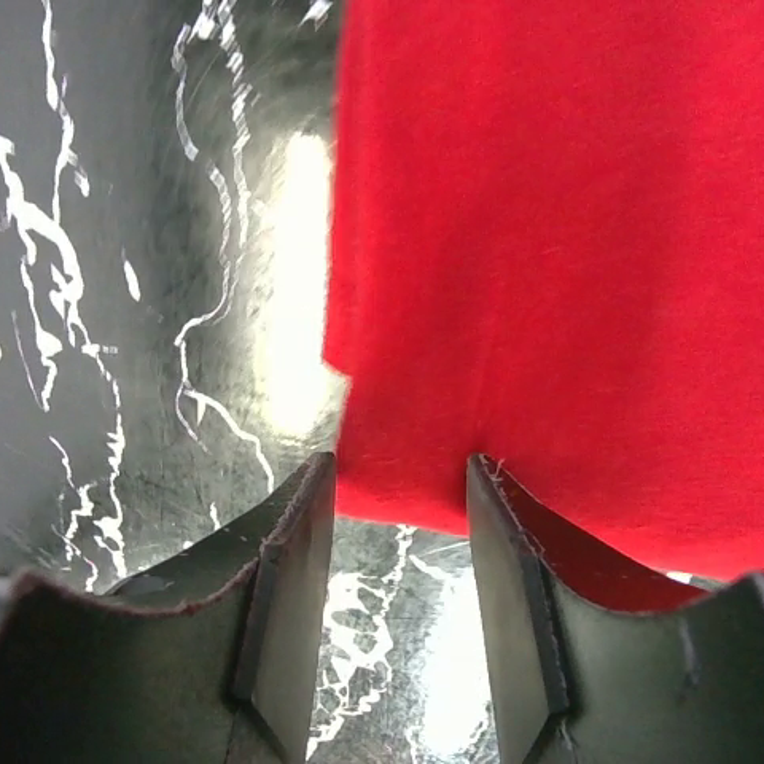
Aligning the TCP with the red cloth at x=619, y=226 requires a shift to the right.
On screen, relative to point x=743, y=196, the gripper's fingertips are lower.
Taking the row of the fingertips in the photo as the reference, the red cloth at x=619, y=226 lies above it.
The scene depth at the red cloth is 5 inches.
